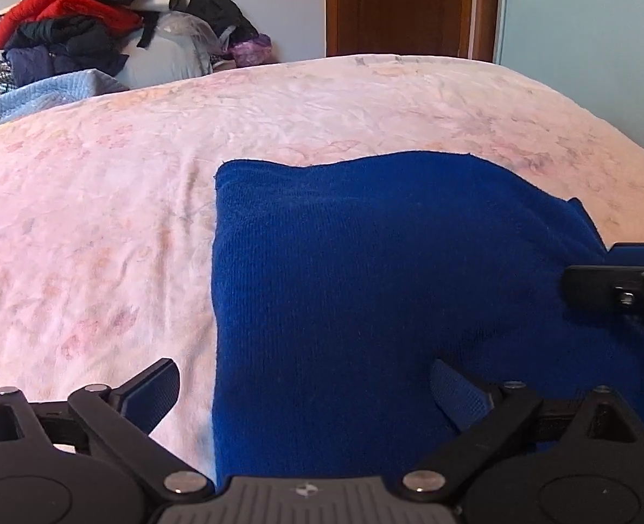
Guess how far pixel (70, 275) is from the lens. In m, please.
approximately 0.229 m
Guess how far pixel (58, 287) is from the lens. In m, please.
approximately 0.220 m
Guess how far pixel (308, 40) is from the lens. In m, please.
approximately 2.074 m
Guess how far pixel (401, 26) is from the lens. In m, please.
approximately 2.064 m
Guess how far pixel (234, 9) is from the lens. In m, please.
approximately 1.747 m
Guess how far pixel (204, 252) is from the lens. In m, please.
approximately 0.245 m
